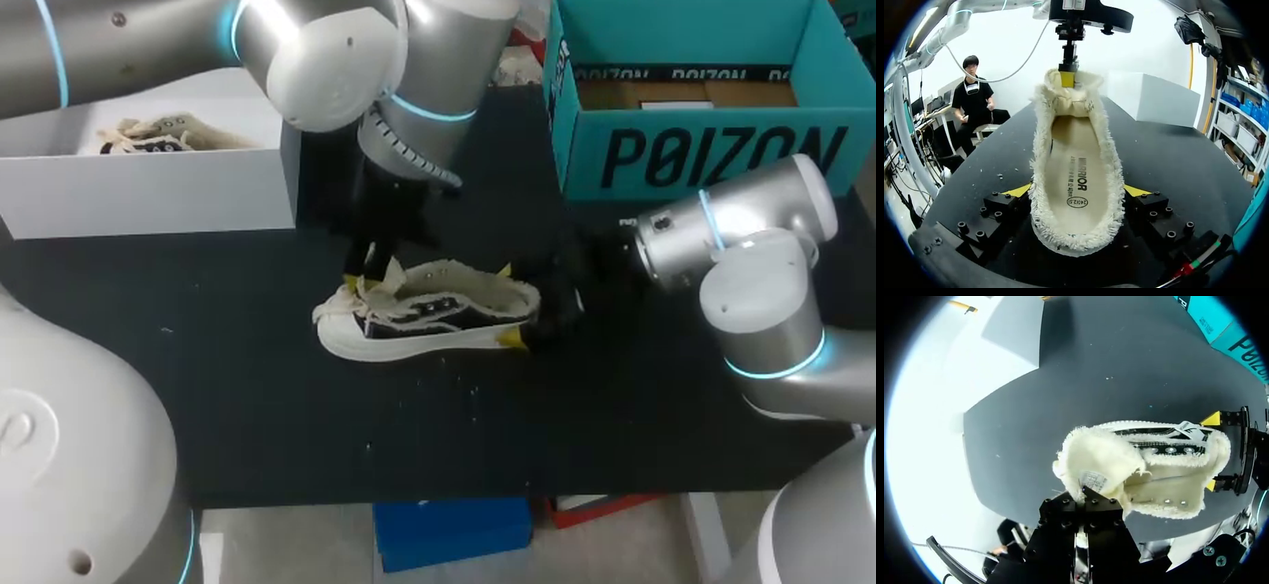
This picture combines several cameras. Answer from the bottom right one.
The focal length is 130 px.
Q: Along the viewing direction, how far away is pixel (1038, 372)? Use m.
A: Roughly 0.210 m.
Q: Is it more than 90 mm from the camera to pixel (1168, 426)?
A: Yes.
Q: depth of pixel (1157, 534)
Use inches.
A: Roughly 6.8 in.
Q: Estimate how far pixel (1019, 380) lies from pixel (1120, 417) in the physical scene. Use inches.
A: Roughly 8.5 in.
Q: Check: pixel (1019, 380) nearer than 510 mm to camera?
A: Yes.
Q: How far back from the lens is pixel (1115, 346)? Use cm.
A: Roughly 16.1 cm.
